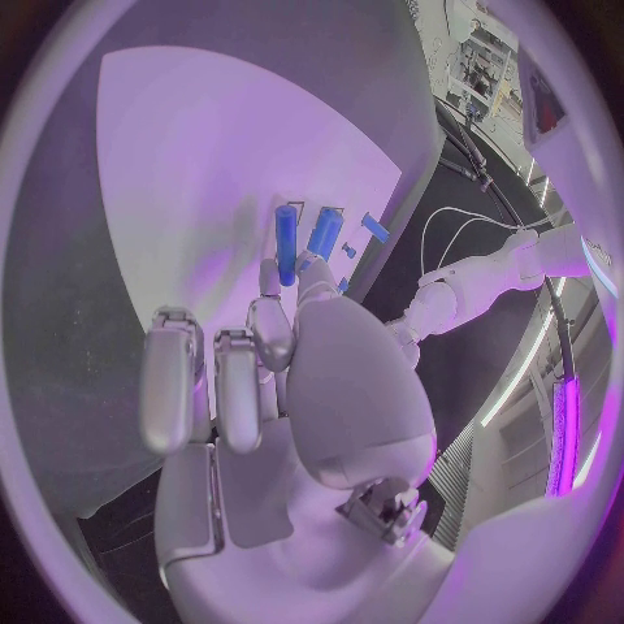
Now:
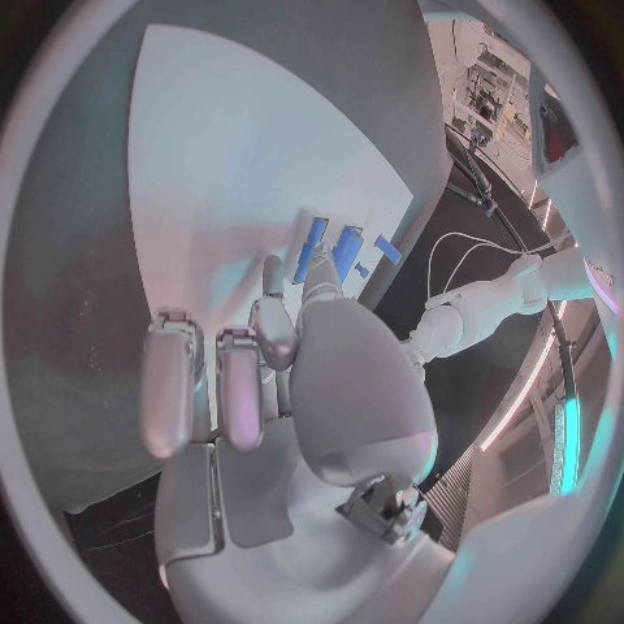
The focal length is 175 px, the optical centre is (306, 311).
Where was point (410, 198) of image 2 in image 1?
[398, 174]
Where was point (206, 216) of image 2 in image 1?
[182, 218]
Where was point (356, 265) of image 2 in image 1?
[343, 246]
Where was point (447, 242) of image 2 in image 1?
[441, 217]
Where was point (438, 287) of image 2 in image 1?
[432, 264]
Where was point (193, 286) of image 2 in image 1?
[177, 286]
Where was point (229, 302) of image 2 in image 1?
[214, 296]
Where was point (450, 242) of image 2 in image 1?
[444, 217]
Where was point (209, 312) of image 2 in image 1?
[196, 309]
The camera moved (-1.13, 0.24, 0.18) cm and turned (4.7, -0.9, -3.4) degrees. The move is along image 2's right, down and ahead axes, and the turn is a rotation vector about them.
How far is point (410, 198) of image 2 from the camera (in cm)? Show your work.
Match in image 1: (398, 174)
Lens distortion: too large to triangulate
Depth by eye ≈ 27.2 cm
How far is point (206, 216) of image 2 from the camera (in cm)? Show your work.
Match in image 1: (182, 218)
Lens distortion: too large to triangulate
Depth by eye ≈ 8.1 cm
